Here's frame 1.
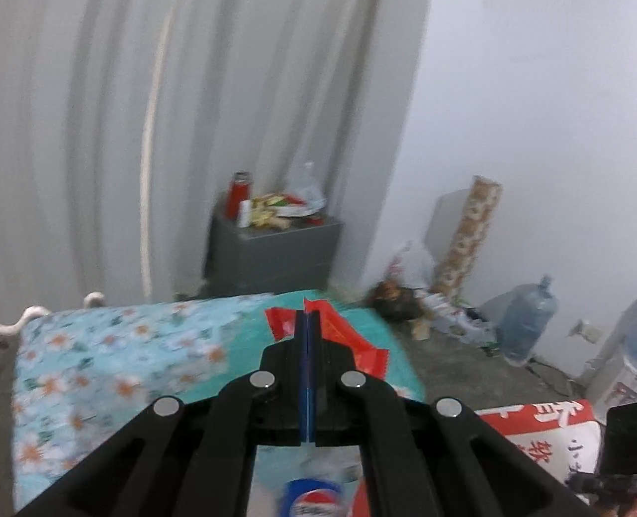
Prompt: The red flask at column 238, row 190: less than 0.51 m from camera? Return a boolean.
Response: False

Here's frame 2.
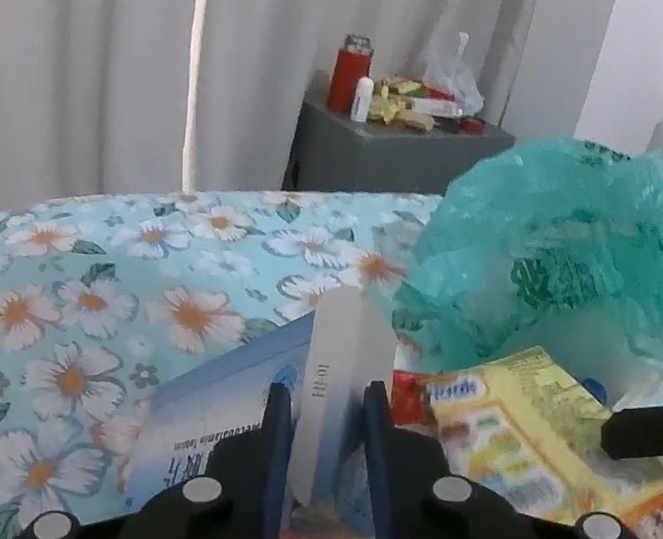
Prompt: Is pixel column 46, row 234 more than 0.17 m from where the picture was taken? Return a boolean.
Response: True

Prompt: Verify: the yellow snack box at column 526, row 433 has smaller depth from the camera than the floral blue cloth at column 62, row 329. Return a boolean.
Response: True

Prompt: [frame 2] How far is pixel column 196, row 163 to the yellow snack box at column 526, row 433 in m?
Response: The estimated distance from the yellow snack box at column 526, row 433 to pixel column 196, row 163 is 1.06 m.

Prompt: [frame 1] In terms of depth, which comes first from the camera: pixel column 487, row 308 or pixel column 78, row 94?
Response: Out of pixel column 487, row 308 and pixel column 78, row 94, closest to the camera is pixel column 78, row 94.

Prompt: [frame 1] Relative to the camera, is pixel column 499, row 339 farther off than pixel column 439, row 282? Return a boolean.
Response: False

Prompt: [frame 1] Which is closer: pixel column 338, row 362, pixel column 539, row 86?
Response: Between pixel column 338, row 362 and pixel column 539, row 86, the one that comes first in depth is pixel column 338, row 362.

